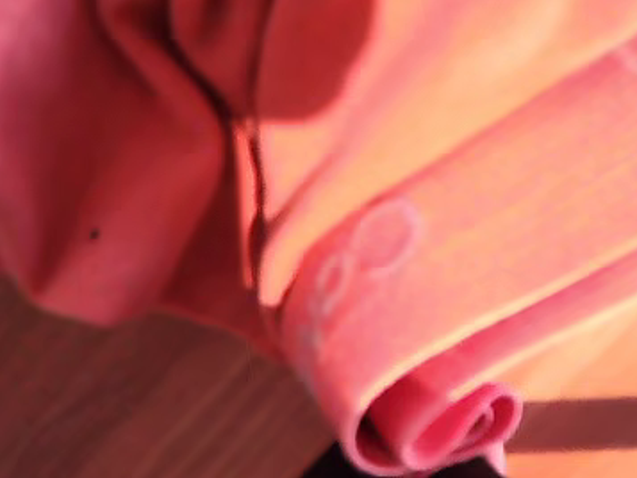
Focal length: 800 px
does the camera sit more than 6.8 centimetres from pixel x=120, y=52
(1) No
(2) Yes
(2) Yes
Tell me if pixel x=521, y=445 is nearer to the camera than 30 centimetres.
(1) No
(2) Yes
(2) Yes
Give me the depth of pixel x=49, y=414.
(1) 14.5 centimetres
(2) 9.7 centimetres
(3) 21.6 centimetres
(1) 14.5 centimetres
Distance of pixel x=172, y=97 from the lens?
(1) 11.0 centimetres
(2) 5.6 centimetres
(1) 11.0 centimetres
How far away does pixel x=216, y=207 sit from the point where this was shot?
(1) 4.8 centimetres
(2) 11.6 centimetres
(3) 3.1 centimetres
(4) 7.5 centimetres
(2) 11.6 centimetres
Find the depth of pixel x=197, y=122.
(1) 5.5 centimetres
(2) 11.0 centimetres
(2) 11.0 centimetres
